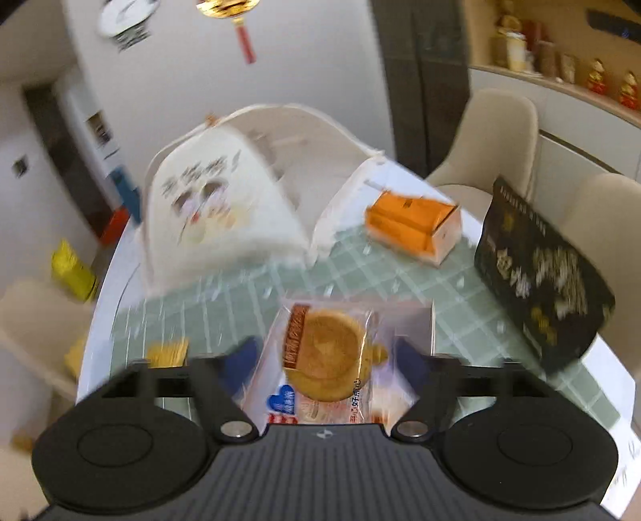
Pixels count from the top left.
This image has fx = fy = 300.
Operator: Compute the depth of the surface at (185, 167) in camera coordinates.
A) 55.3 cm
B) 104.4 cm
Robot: A) 55.3 cm
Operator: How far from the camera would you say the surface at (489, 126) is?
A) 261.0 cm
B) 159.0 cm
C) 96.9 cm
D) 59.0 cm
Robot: C) 96.9 cm
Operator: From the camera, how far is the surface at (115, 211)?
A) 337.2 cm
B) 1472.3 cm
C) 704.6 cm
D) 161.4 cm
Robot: A) 337.2 cm
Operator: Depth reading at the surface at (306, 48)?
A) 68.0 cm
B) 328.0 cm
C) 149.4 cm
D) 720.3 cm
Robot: C) 149.4 cm
